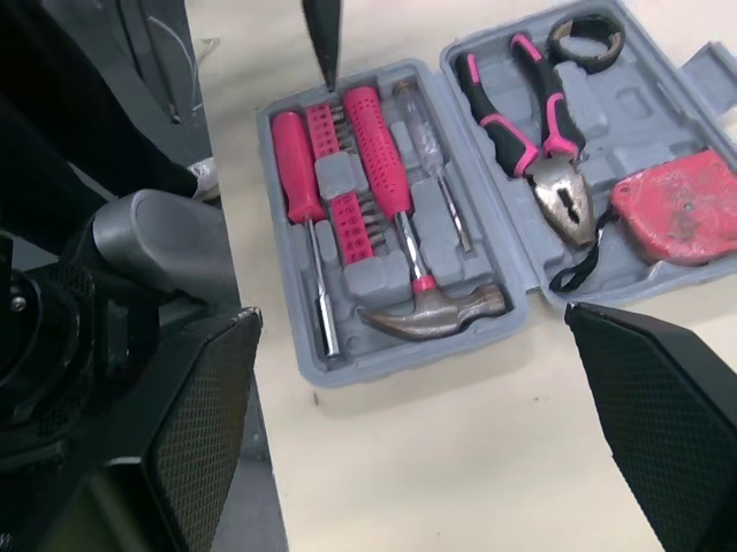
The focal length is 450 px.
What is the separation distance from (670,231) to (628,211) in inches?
0.86

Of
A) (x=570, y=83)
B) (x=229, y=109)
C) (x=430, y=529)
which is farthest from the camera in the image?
(x=229, y=109)

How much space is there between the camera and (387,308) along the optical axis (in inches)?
9.60

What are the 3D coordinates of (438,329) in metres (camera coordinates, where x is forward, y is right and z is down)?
(0.226, 0.034, 0.027)

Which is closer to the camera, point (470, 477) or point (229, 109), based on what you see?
point (470, 477)

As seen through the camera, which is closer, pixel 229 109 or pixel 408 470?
pixel 408 470

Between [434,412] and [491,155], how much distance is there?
14.7 cm

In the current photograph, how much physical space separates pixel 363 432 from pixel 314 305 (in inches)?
2.84

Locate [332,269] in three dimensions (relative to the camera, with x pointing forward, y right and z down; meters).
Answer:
(0.257, -0.022, -0.004)

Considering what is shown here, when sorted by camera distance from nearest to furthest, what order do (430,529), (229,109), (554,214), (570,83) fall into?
(430,529)
(554,214)
(570,83)
(229,109)

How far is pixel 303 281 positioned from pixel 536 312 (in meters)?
0.126

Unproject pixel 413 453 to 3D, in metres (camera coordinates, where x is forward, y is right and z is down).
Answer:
(0.217, 0.021, 0.085)

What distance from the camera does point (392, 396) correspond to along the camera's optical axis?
0.758ft

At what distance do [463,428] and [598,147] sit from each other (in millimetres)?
173

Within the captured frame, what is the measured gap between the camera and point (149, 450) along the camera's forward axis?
5.6cm

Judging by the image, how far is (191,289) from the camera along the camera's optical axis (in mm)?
416

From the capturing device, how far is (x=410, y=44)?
33.5 centimetres

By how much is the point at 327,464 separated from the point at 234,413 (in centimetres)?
15.5

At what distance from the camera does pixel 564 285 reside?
22.6cm

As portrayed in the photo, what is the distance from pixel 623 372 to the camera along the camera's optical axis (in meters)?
0.080

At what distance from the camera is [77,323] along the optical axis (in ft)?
0.905

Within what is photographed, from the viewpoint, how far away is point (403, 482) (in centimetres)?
21.3

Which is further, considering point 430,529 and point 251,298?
point 251,298
